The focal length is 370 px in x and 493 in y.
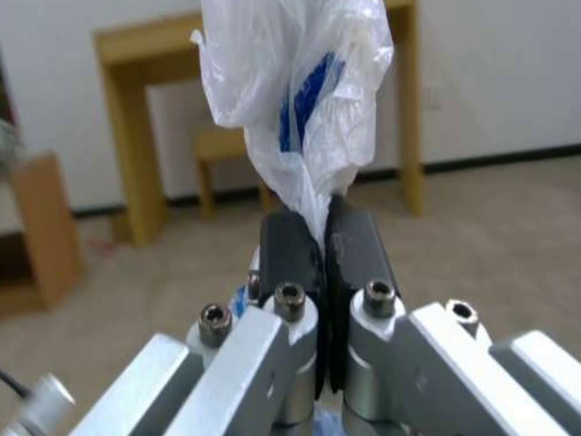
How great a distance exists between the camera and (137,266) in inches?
71.92

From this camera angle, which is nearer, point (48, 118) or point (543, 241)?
point (543, 241)

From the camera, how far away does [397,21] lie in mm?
1640

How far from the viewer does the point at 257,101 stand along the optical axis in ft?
0.381

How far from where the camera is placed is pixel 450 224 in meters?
1.624

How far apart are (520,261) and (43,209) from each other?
1.788 meters

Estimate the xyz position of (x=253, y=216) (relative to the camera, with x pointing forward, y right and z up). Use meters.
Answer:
(2.111, -0.212, 0.011)

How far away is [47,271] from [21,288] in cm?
23.8

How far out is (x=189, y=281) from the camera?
161.9 centimetres

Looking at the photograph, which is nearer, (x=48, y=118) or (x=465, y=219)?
(x=465, y=219)

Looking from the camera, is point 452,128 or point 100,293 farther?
point 452,128

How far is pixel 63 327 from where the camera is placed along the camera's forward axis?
4.819 feet

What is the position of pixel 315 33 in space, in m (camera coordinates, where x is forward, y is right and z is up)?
(0.111, 0.007, 0.042)

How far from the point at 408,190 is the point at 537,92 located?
0.741 metres

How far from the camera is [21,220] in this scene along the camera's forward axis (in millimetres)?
1353

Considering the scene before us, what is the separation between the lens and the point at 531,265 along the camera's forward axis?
1.296 meters

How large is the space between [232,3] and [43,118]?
2.605 m

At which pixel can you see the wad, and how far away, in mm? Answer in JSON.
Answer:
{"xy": [299, 44], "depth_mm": 112}
